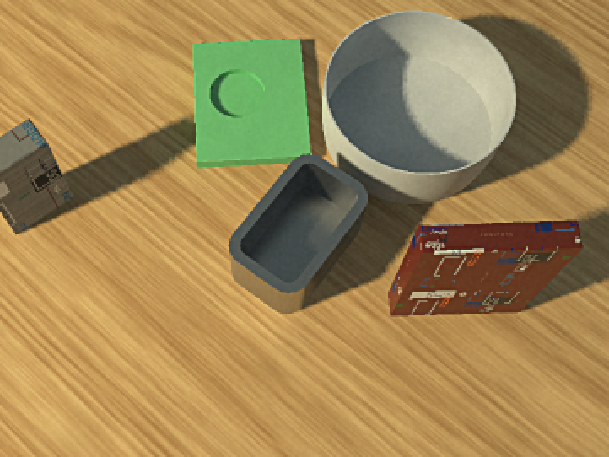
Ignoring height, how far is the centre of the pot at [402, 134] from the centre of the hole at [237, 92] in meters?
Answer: 0.11
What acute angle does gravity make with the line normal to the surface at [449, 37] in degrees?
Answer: 88
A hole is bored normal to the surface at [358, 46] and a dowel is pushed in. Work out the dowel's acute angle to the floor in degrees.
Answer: 2
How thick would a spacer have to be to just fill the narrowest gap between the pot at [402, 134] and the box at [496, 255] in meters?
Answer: 0.05
